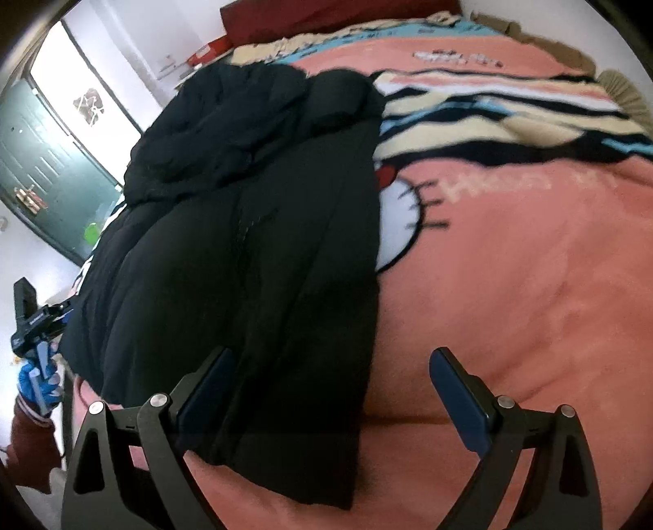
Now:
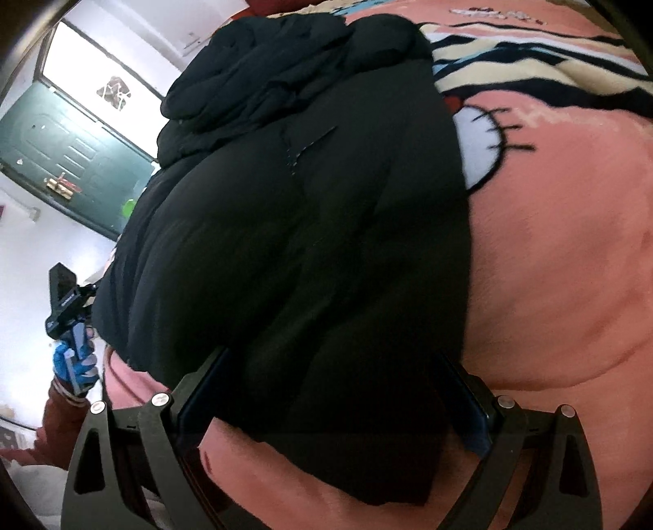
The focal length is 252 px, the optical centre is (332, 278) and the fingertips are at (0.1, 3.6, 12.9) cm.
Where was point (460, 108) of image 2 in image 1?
[391, 181]
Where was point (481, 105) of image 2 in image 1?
[411, 179]
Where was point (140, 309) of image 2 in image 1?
[116, 357]
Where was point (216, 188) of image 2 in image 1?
[179, 249]
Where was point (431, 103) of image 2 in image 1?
[360, 183]
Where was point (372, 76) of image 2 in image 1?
[319, 144]
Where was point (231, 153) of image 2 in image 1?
[192, 214]
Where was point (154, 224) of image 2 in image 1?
[126, 272]
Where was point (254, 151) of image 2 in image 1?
[211, 215]
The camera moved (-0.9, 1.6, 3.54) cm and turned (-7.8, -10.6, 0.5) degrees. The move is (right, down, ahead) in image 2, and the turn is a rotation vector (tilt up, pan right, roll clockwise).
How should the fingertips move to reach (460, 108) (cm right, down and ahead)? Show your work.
In image 1: (391, 181)
Lens distortion: too large to triangulate
Depth by eye ~ 12.2 cm
Right of the camera ~ 8.5 cm
Down from the camera ~ -11.3 cm
From the fingertips = (right, down, depth) - fingertips = (8.5, -11.3, 12.2) - (0.1, 3.6, 12.9) = (8.4, -14.9, -0.7) cm
Between the fingers? no
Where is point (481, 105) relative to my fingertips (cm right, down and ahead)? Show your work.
In image 1: (411, 179)
Lens distortion: too large to triangulate
Depth by eye ~ 11.8 cm
Right of the camera ~ 10.1 cm
Down from the camera ~ -11.7 cm
From the fingertips = (right, down, depth) - fingertips = (10.1, -11.7, 11.8) - (0.1, 3.6, 12.9) = (10.0, -15.3, -1.1) cm
Between the fingers? no
